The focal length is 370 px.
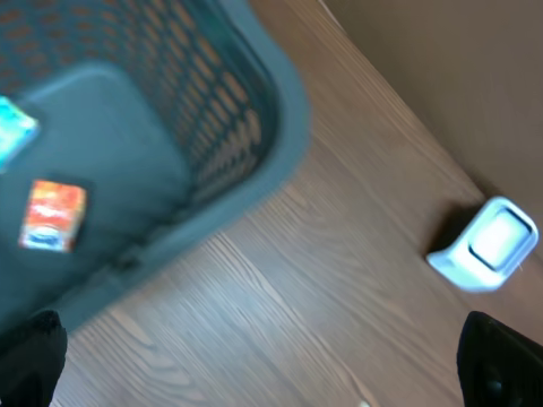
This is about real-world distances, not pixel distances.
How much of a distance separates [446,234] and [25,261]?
1.983 ft

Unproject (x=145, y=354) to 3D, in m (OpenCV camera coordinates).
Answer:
(-0.158, 0.190, 0.449)

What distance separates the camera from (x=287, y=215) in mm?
538

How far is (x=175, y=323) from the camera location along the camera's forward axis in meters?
0.47

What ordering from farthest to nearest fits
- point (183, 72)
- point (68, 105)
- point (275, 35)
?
point (275, 35) → point (68, 105) → point (183, 72)

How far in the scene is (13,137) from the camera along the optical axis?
1.269ft

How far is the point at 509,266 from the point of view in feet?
1.81

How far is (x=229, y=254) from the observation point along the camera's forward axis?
50.2 centimetres

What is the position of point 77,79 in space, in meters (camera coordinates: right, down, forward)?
(-0.245, -0.156, 0.445)

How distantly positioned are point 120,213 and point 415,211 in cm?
44.8

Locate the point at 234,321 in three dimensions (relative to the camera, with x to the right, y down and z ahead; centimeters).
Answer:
(-5.0, 15.8, 48.9)

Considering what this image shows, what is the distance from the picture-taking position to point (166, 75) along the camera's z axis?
1.224 ft

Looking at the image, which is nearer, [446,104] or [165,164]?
[165,164]

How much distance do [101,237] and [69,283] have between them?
62 millimetres

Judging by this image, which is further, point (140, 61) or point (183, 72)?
point (140, 61)

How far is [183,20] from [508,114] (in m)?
0.47

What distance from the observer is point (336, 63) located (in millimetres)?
609

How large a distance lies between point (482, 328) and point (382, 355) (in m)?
0.51

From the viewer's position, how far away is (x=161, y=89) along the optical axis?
15.98 inches

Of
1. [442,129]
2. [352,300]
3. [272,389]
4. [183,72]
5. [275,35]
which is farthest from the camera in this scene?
[442,129]

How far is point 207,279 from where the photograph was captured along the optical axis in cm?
48.7

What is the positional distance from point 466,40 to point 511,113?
0.12 metres
